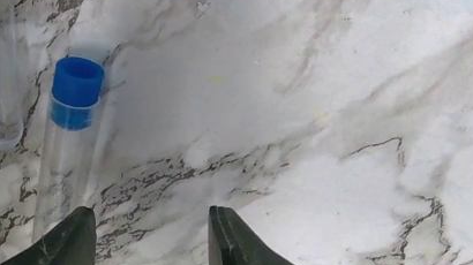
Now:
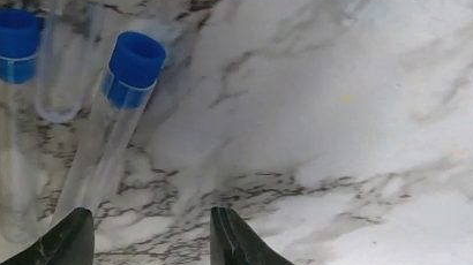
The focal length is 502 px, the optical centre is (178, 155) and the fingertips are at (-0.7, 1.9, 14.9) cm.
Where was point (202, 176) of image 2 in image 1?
[98, 172]
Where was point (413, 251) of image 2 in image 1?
[303, 217]
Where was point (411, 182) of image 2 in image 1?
[287, 151]
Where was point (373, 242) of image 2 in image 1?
[266, 213]
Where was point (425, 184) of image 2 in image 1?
[299, 151]
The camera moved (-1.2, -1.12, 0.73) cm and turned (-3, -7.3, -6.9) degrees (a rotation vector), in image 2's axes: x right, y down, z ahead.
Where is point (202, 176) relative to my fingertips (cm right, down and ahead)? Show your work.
Same point in image 1: (98, 172)
Lens distortion: small
Without the rotation = (98, 172) rotated by (3, 7.3, 6.9) degrees = (163, 140)
Shift in x = 163 - 202 = -39 px
Pixels from centre = 163 - 178 = -15 px
Depth = (focal length * move right - pixels from centre * move ahead) / shift = (502 * (-1.2) - (-15) * 0.73) / (-39) = (-602.4 - (-10.95)) / (-39) = -591.45 / (-39) = 15.2 cm
Right of the camera = (x - centre x) * depth / focal length = (202 - 178) * 15.2 / 502 = 0.7 cm
Down from the camera = (y - centre y) * depth / focal length = (176 - 155) * 15.2 / 502 = 0.6 cm
Offset = (right, down, depth) - fingertips = (0.7, 0.6, 15.2) - (-0.7, 1.9, 14.9) = (1.4, -1.3, 0.3) cm
Would the fingertips close on that exact spot? maybe
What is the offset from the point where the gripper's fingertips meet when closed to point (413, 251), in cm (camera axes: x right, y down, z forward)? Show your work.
Same point in image 1: (303, 217)
Lens distortion: small
Without the rotation = (303, 217) rotated by (3, 7.3, 6.9) degrees = (365, 211)
Shift in x = 365 - 413 = -48 px
Pixels from centre = 365 - 178 = 187 px
Depth = (focal length * move right - pixels from centre * move ahead) / shift = (502 * (-1.2) - 187 * 0.73) / (-48) = (-602.4 - 136.51) / (-48) = -738.91 / (-48) = 15.4 cm
Right of the camera = (x - centre x) * depth / focal length = (413 - 178) * 15.4 / 502 = 7.2 cm
Down from the camera = (y - centre y) * depth / focal length = (251 - 155) * 15.4 / 502 = 2.9 cm
Offset = (right, down, depth) - fingertips = (7.2, 2.9, 15.4) - (-0.7, 1.9, 14.9) = (7.9, 1.0, 0.5) cm
Would the fingertips close on that exact spot? no
